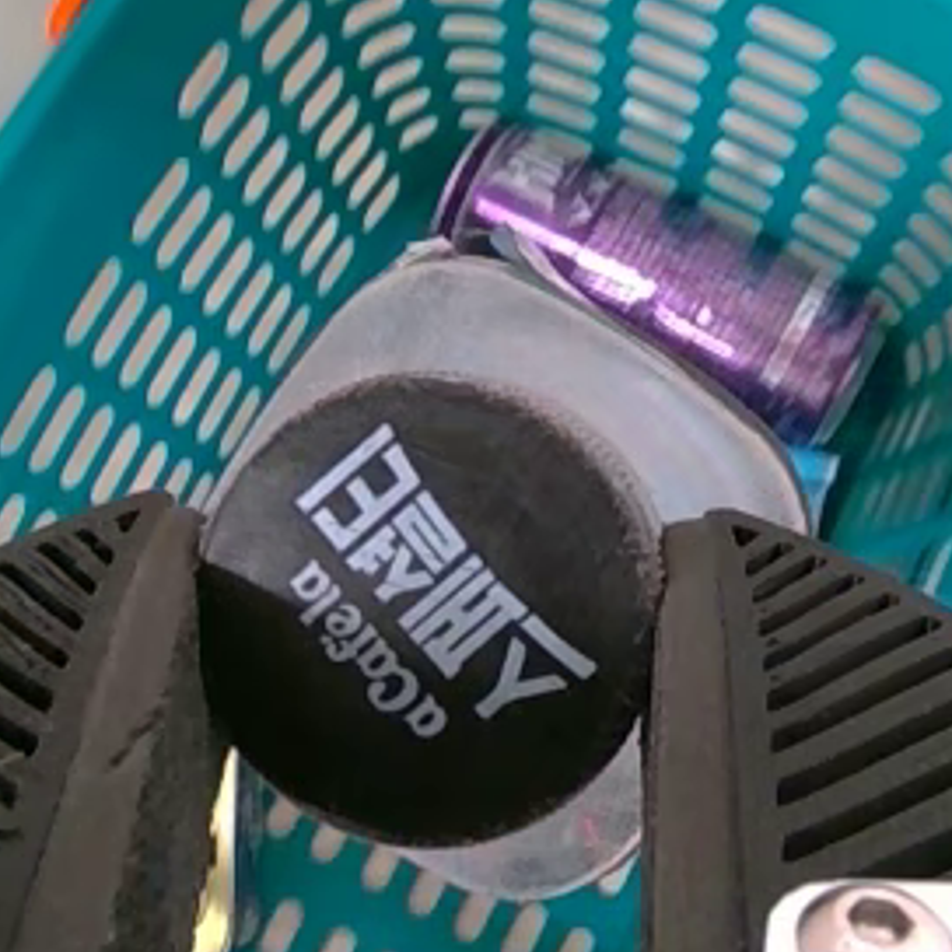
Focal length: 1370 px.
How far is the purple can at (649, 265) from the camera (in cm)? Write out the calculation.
Physical size: about 15.3 cm
Endpoints: (462, 156), (859, 387)
Size in the image = sqrt((859 - 462)^2 + (387 - 156)^2) = 459 px
Depth = focal length * physical size / size in the image = 1370 * 15.3 / 459 = 45.7 cm
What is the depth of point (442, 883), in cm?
46.6
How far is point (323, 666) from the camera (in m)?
0.113
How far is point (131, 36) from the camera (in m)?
0.330
